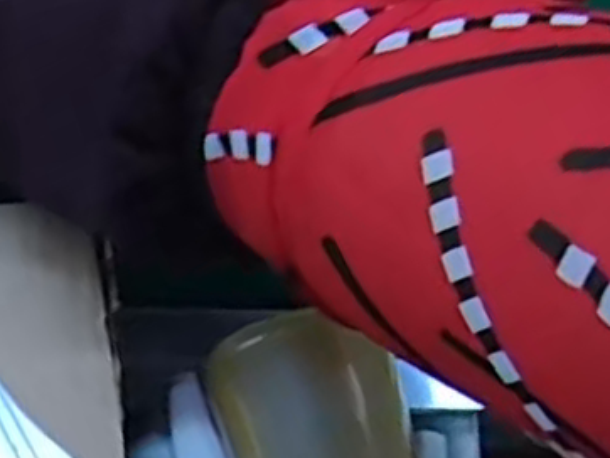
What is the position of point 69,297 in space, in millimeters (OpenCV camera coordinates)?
(-77, 22, 348)

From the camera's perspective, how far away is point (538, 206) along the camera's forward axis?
0.215m

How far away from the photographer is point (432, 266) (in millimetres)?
230

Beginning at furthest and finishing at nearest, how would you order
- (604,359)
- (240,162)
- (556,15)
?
(240,162), (556,15), (604,359)

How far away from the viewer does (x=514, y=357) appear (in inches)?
8.76

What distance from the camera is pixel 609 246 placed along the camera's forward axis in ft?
0.671

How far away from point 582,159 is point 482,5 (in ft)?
0.169

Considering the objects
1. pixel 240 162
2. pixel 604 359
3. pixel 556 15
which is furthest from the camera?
pixel 240 162

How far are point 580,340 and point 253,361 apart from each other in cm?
17.1

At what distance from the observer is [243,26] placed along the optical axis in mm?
262

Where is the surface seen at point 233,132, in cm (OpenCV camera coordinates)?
(-1.8, -2.4, 26.3)

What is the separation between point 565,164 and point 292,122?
0.215 feet

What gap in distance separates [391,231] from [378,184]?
1.1 cm

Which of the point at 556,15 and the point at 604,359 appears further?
the point at 556,15

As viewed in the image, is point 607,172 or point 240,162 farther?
point 240,162

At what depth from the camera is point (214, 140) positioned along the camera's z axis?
0.878 ft

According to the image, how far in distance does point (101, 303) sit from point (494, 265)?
0.541 ft

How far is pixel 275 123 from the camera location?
254 mm

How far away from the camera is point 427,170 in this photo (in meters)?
0.231

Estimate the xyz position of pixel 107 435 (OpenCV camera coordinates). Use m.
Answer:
(-0.061, 0.064, 0.328)

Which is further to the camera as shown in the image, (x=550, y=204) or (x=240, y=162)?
(x=240, y=162)

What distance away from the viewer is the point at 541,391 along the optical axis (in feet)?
0.724
